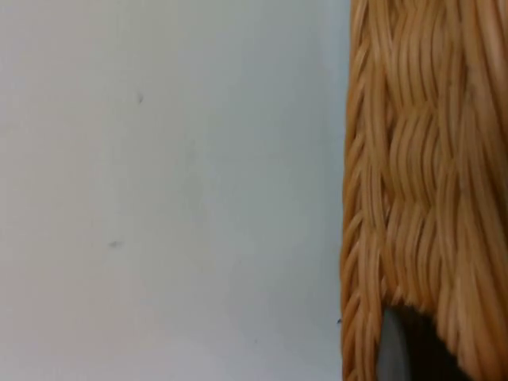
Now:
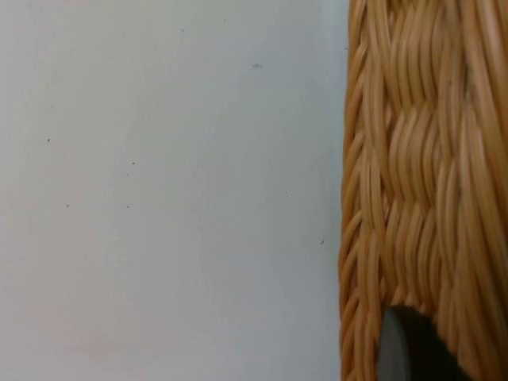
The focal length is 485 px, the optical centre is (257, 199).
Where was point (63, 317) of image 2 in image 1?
out of view
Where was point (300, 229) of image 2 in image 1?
out of view
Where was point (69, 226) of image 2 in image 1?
out of view
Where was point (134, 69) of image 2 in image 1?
out of view
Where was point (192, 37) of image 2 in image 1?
[15, 235]
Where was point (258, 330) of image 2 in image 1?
out of view
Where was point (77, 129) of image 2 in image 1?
out of view
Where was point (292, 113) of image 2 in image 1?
[170, 286]
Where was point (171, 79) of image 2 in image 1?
out of view
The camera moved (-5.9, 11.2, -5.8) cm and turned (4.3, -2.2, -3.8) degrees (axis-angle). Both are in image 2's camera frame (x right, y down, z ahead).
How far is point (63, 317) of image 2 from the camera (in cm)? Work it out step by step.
In image 1: out of view, so can't triangulate
Depth ≈ 22.5 cm
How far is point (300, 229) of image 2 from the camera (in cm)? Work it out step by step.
In image 1: out of view, so can't triangulate
Depth ≈ 29.9 cm
